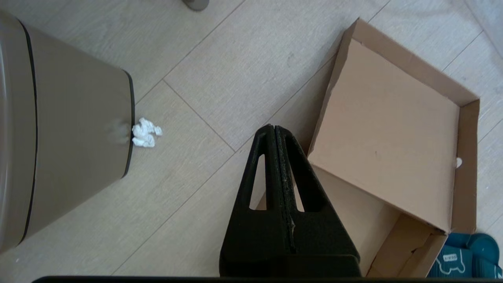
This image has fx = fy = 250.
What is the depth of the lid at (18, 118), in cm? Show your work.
True span ≈ 19.7 cm
Edge pixels: (18, 21), (18, 243)
Span in the image = 243 - 21 = 222 px
Distance from the camera = focal length * true span / span in the image = 250 * 19.7 / 222 = 22.2 cm
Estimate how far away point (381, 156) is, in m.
0.48
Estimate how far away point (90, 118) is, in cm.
33.5
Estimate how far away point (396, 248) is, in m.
0.58
